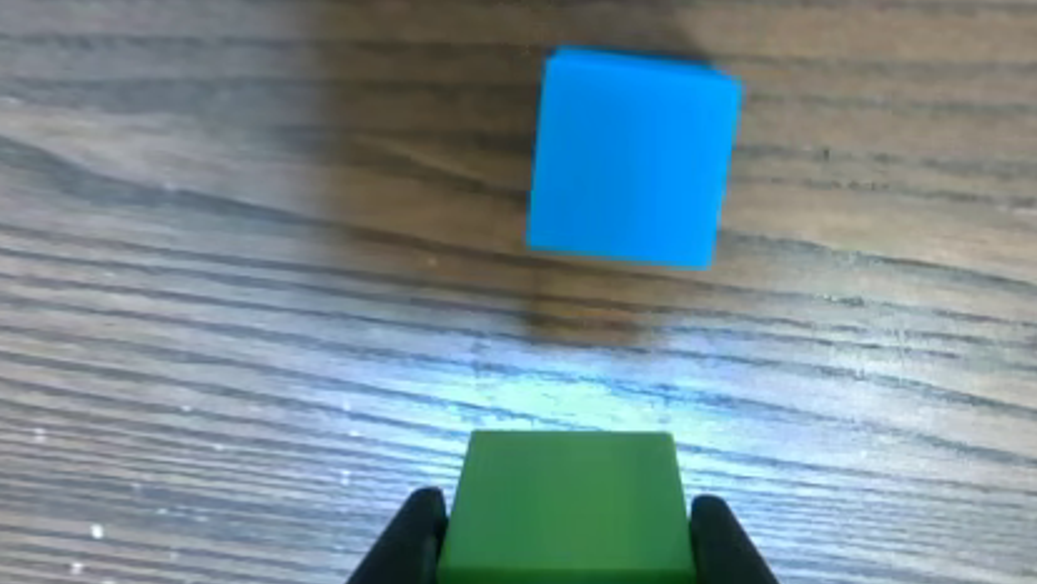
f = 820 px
Let me know whether the blue cube at (632, 156) exceeds 0.53 inches in width. Yes or no? Yes.
Could you tell me how far apart the blue cube at (632, 156) and the green cube at (564, 580) really are (inches)? Roughly is fine. 2 inches.
